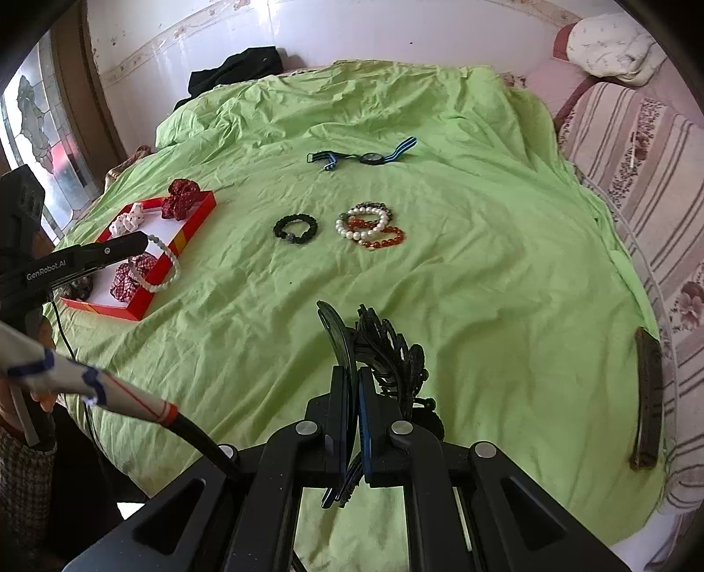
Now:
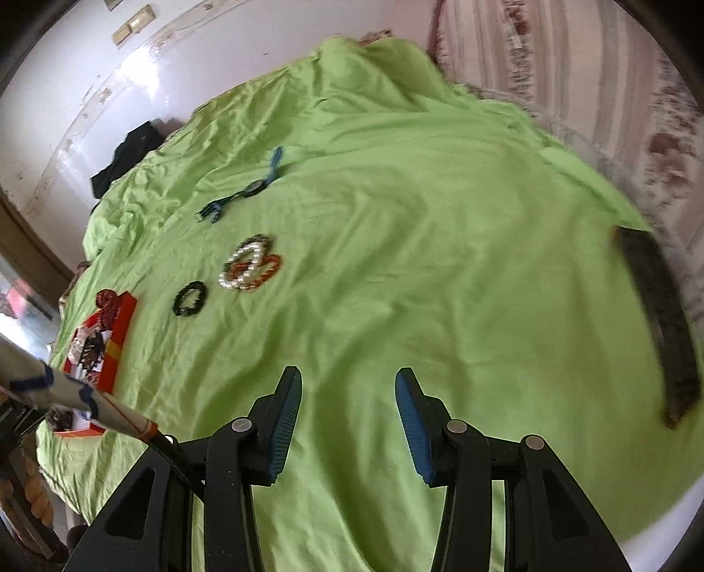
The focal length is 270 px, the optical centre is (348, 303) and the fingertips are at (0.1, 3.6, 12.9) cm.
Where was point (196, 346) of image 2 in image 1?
[302, 274]
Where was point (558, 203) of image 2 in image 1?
[610, 294]
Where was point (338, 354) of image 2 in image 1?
[450, 331]
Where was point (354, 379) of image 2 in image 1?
[463, 353]
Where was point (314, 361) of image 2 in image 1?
[429, 329]
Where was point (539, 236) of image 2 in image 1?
[593, 311]
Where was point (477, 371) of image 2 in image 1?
[539, 379]
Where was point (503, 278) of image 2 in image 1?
[565, 326]
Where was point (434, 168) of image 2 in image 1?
[538, 226]
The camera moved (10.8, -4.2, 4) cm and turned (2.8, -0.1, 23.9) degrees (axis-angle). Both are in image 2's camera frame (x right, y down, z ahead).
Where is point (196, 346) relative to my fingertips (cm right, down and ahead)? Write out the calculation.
In image 1: (302, 274)
Lens distortion: too large to triangulate
Depth ≈ 25.9 cm
Right of the camera ≈ -16.5 cm
Down from the camera ≈ 4.8 cm
Offset = (right, down, depth) - fingertips = (-16.5, 4.8, 25.9) - (0.1, 3.6, 12.9) = (-16.6, 1.2, 13.0) cm
If I closed now, would that point be between the fingertips? no
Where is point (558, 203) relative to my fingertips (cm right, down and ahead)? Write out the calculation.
In image 1: (610, 294)
Lens distortion: too large to triangulate
Depth ≈ 19.0 cm
Right of the camera ≈ 20.5 cm
Down from the camera ≈ -9.8 cm
Offset = (right, down, depth) - fingertips = (20.5, -9.8, 19.0) - (0.1, 3.6, 12.9) = (20.4, -13.4, 6.1) cm
If I closed now, would that point be between the fingertips? no
